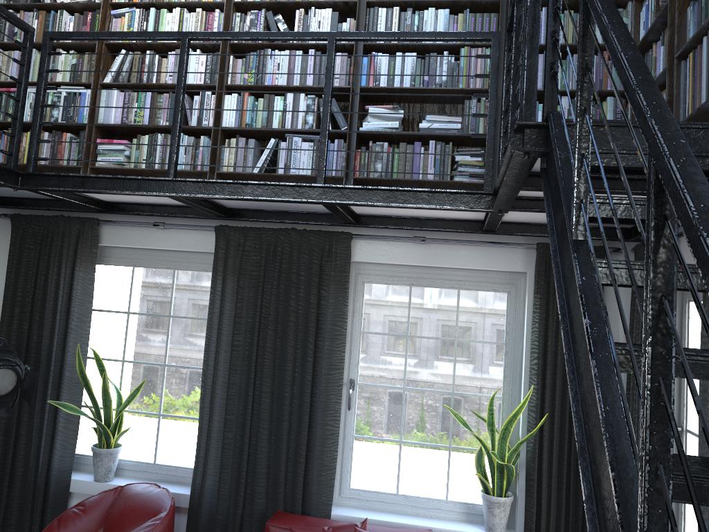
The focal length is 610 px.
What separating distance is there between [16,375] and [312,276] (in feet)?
5.99

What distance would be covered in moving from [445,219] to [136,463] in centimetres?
271

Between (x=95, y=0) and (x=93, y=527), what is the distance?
11.3 ft

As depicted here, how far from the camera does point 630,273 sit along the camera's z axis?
3.03 ft

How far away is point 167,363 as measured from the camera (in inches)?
171

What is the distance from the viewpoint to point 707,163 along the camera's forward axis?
66.0 inches

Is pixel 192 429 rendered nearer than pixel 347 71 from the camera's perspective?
No

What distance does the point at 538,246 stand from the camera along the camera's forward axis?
3.78m

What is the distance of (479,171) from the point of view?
12.3 ft

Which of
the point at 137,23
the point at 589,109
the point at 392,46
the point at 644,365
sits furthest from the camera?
the point at 137,23

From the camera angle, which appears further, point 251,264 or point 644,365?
point 251,264

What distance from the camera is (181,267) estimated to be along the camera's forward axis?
172 inches

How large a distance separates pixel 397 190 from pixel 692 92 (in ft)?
4.46

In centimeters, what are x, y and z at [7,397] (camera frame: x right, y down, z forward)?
(-200, 90, 354)

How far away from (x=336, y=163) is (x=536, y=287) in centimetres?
146

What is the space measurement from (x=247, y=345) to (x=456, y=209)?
5.79 feet

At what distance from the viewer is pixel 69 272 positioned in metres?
4.24

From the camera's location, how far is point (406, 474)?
3989mm

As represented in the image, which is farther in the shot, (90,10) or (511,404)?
(90,10)

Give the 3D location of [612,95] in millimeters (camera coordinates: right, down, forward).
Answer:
(1550, -878, 3686)

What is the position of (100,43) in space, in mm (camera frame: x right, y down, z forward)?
(-1759, -1364, 4240)

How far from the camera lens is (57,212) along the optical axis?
14.6 ft

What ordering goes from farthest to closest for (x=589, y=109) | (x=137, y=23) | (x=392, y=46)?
1. (x=137, y=23)
2. (x=392, y=46)
3. (x=589, y=109)
